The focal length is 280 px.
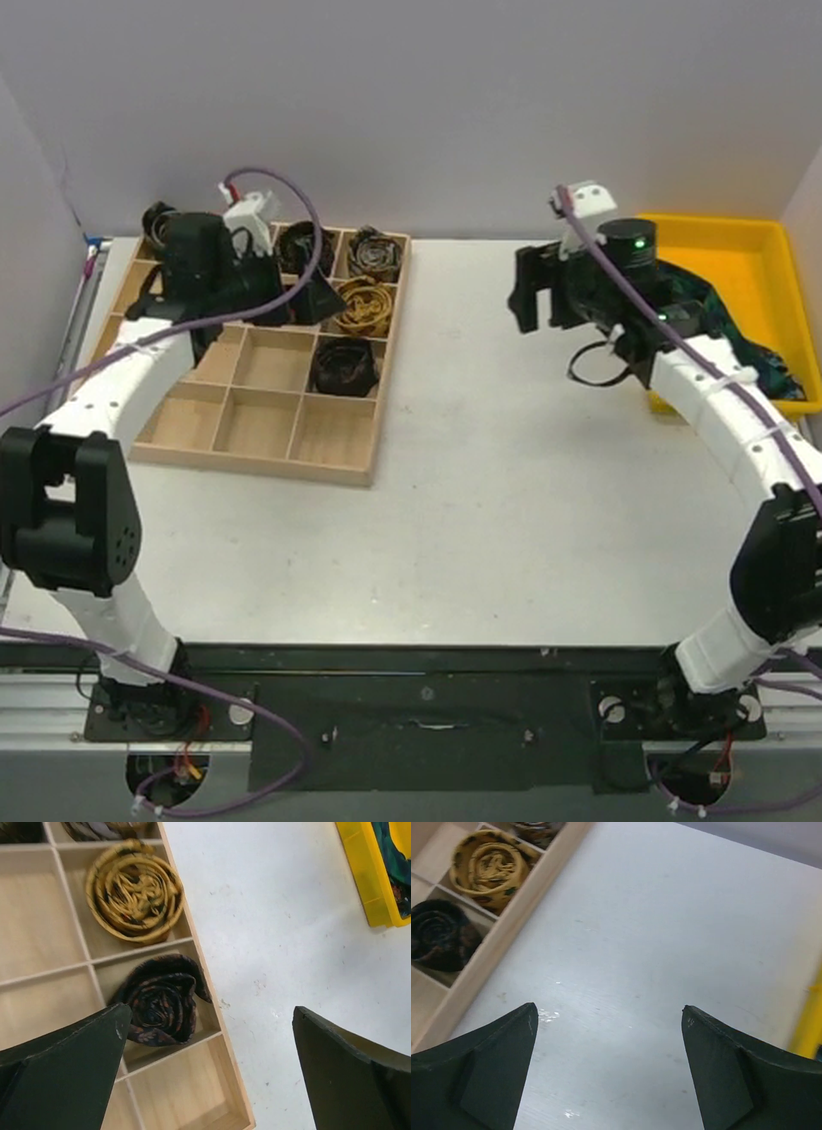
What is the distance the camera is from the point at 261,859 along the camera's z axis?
1.400 ft

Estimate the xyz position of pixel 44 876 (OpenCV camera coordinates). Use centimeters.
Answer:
(-16.3, -10.0, 28.9)

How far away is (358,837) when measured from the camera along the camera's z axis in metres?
0.49

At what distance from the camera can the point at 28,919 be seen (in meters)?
0.28

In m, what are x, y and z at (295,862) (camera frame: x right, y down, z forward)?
(0.152, -0.190, 0.459)

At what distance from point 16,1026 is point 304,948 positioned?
1.285 ft

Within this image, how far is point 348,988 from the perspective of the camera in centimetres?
47.6

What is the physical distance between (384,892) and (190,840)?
349 millimetres

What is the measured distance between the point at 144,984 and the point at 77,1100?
0.16 m

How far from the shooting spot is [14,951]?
269 millimetres

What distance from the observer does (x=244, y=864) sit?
1.349 feet

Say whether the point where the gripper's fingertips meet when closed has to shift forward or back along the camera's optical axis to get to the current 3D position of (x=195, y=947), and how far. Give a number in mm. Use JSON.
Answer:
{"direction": "forward", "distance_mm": 154}

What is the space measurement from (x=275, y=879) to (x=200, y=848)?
5.16 inches

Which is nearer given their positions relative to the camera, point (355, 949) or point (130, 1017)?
point (130, 1017)

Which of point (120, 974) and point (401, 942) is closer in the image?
point (120, 974)

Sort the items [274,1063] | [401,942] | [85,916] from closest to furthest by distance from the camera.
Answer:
[85,916]
[274,1063]
[401,942]

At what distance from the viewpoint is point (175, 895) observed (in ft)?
0.95

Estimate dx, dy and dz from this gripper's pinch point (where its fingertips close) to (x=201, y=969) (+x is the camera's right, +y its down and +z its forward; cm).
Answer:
(-0.7, -2.5, 15.6)

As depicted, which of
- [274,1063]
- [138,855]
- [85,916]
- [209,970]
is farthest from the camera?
[274,1063]

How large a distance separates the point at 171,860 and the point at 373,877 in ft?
1.28

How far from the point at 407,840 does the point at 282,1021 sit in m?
0.55

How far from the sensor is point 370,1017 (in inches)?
19.39

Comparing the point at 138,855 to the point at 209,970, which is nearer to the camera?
the point at 138,855

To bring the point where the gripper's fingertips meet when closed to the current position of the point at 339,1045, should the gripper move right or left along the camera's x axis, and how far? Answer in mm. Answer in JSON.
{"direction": "right", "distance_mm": 41}

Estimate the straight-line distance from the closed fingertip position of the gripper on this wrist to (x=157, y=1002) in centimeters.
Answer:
12.4

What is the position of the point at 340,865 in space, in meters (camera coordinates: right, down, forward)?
(0.255, -0.209, 0.511)

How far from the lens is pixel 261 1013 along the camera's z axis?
15.35 inches
